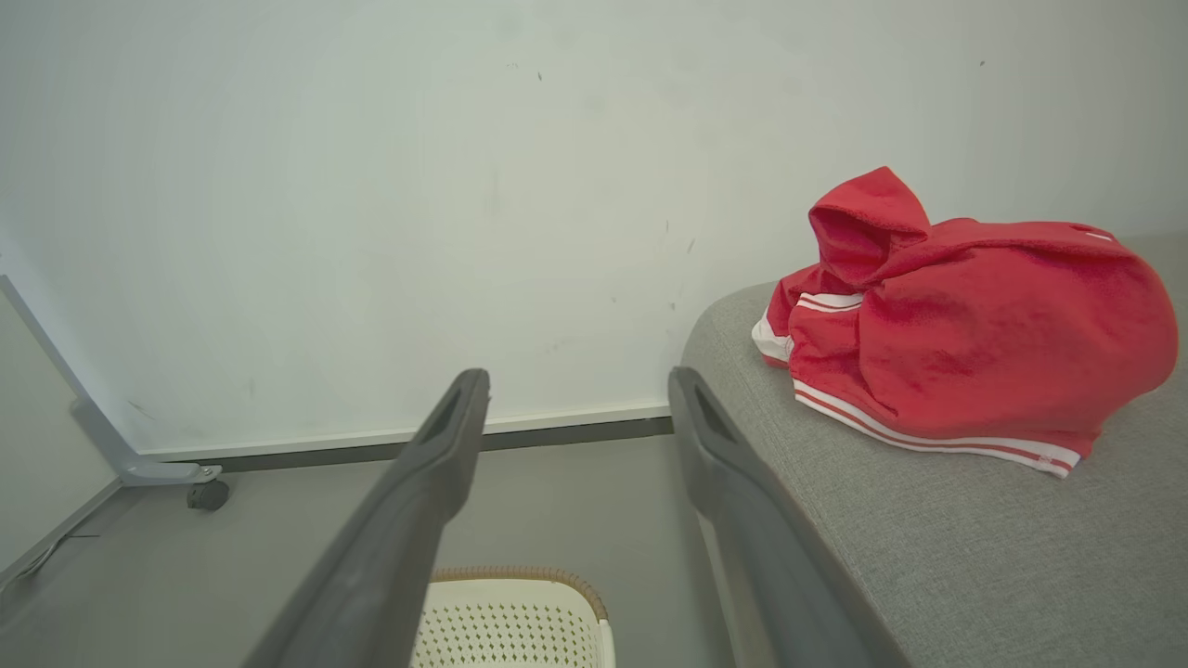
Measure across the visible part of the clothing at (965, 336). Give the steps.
Real size ≈ 13.8 cm
Edge pixels: (933, 451), (998, 224)
Size in pixels = sqrt((998 - 933)^2 + (451 - 224)^2) = 236 px
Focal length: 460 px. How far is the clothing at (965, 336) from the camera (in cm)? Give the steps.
Depth = focal length * real size / size in pixels = 460 * 13.8 / 236 = 26.9 cm
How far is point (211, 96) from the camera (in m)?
0.587
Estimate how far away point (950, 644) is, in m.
0.200
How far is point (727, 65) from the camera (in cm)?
55.7
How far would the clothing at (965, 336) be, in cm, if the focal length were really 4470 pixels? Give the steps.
Depth = focal length * real size / size in pixels = 4470 * 13.8 / 236 = 261.4 cm
